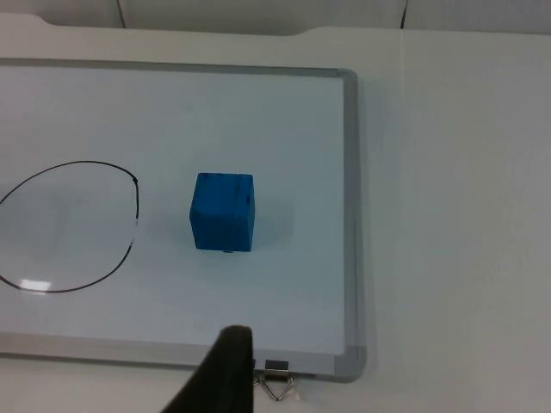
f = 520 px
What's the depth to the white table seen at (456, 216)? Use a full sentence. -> The white table appears at a camera distance of 504 millimetres.
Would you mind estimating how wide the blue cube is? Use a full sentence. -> A gripper closing on the blue cube needs an opening of about 55 millimetres.
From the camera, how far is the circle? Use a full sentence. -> The image puts the circle at a depth of 498 millimetres.
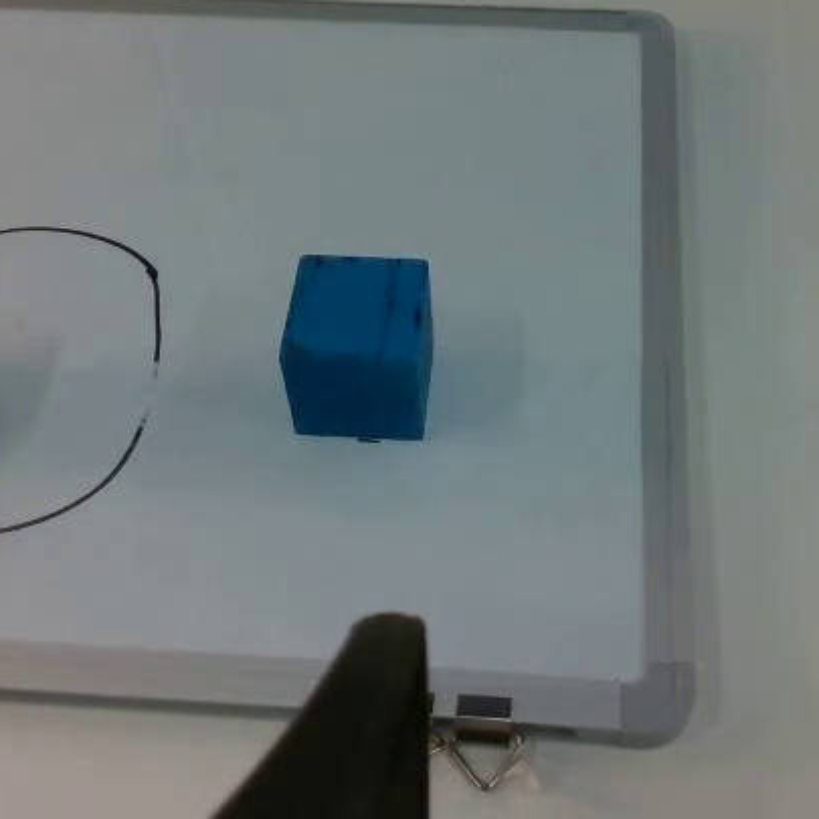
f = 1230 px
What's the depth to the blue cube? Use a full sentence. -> The blue cube appears at a camera distance of 436 millimetres.
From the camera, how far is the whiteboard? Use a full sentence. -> The image puts the whiteboard at a depth of 502 millimetres.
